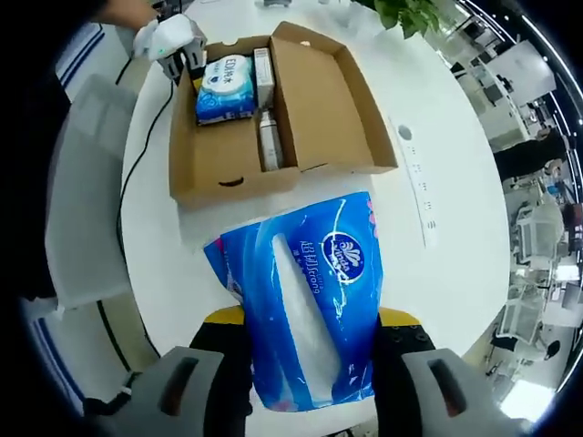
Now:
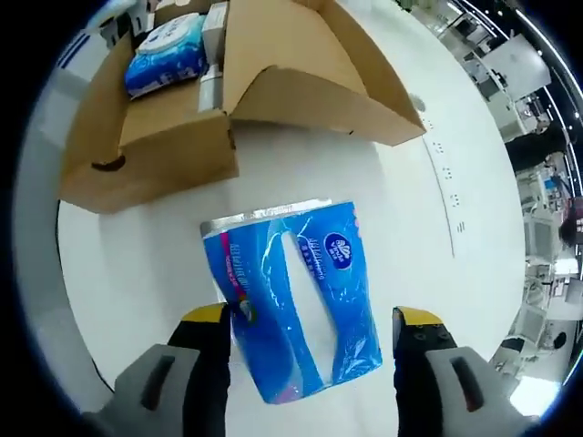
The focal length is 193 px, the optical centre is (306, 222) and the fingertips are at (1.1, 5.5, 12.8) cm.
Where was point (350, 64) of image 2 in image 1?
[356, 113]
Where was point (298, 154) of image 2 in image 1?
[318, 178]
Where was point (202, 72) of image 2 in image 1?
[256, 113]
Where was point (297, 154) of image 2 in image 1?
[317, 178]
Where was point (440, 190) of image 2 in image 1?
[415, 199]
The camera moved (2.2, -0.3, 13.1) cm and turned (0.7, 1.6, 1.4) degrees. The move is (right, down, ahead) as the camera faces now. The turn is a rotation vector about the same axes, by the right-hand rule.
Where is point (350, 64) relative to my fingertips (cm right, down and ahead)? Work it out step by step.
Same point in image 1: (356, 113)
Lens distortion: too large to triangulate
Estimated depth: about 15.8 cm
Right of the camera: about 4.9 cm
Down from the camera: about -17.9 cm
Offset = (right, down, depth) - fingertips = (4.9, -17.9, 15.8) - (1.1, 5.5, 12.8) = (3.8, -23.4, 3.0) cm
Between the fingers? no
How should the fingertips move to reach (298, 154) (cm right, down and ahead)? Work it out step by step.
Same point in image 1: (318, 178)
Lens distortion: too large to triangulate
Estimated depth: about 17.2 cm
Right of the camera: about -0.8 cm
Down from the camera: about -6.4 cm
Offset = (right, down, depth) - fingertips = (-0.8, -6.4, 17.2) - (1.1, 5.5, 12.8) = (-1.9, -11.9, 4.4) cm
Between the fingers? no
